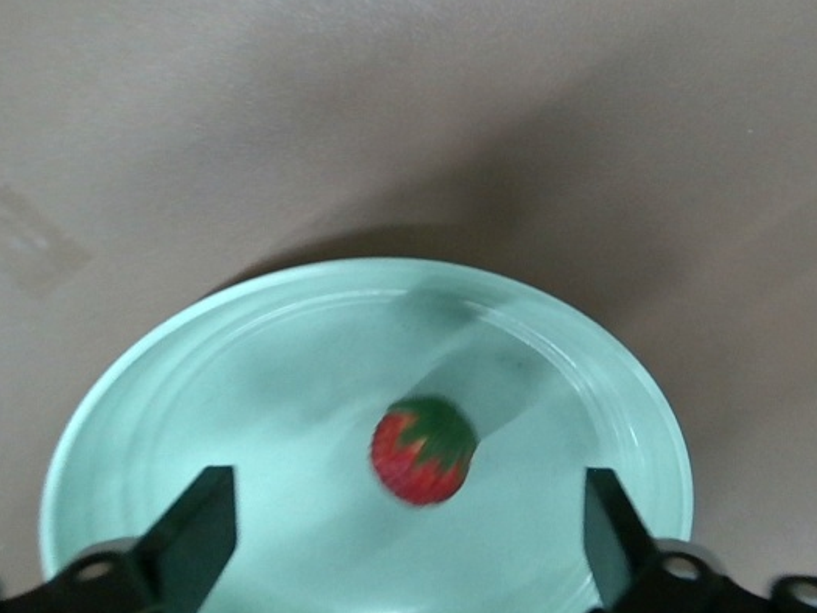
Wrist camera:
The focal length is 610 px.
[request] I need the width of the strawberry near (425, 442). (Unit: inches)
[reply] That'd be about 1.2 inches.
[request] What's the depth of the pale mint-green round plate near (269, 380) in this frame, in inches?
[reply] Roughly 7.4 inches from the viewpoint.
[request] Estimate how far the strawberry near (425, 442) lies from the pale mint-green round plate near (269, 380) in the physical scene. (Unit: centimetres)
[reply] It comes to 5.3 centimetres.
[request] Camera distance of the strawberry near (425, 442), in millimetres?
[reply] Close to 174 millimetres.
